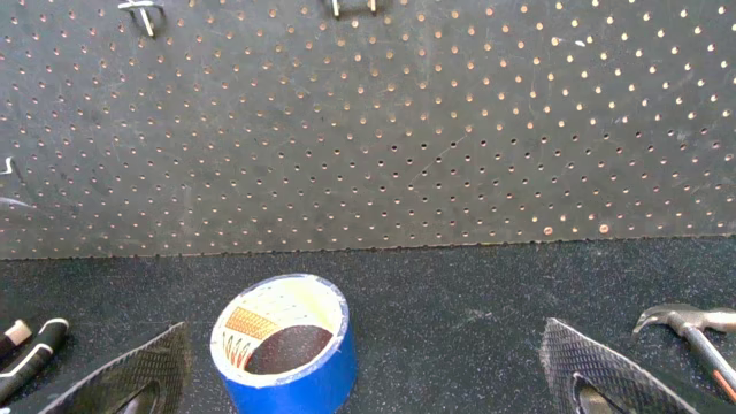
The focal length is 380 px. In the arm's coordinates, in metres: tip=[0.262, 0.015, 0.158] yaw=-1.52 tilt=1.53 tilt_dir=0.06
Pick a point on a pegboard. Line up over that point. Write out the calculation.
Pegboard: pixel (461, 137)
Where the gripper would land: below the image
Offset right in the image ≈ 0.074 m
Offset up in the image ≈ 0.245 m
Image right, in the arm's axes = (cos(yaw), sin(yaw)) = (cos(-1.52), sin(-1.52)) = (0.051, -0.999)
Image up, in the arm's axes = (-sin(yaw), cos(yaw)) = (0.999, 0.051)
Move = offset right × image right + offset up × image up = 0.074 × (0.051, -0.999) + 0.245 × (0.999, 0.051) = (0.249, -0.061) m
Goal = tip + move = (0.262, 0.015) + (0.249, -0.061) = (0.511, -0.046) m
Distance to move = √(0.249² + (-0.061)²) = 0.256 m
Lined up before moving (within 0.02 m)? 0.256 ≥ 0.02, so no
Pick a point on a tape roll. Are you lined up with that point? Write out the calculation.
Tape roll: pixel (282, 344)
Where the gripper would land: below the image
Offset right in the image ≈ -0.081 m
Offset up in the image ≈ 0.124 m
Image right, in the arm's axes = (cos(yaw), sin(yaw)) = (cos(-1.52), sin(-1.52)) = (0.051, -0.999)
Image up, in the arm's axes = (-sin(yaw), cos(yaw)) = (0.999, 0.051)
Move = offset right × image right + offset up × image up = -0.081 × (0.051, -0.999) + 0.124 × (0.999, 0.051) = (0.120, 0.087) m
Goal = tip + move = (0.262, 0.015) + (0.120, 0.087) = (0.382, 0.102) m
Distance to move = √(0.120² + 0.087²) = 0.148 m
Lined up (within 0.02 m)? 0.148 ≥ 0.02, so no
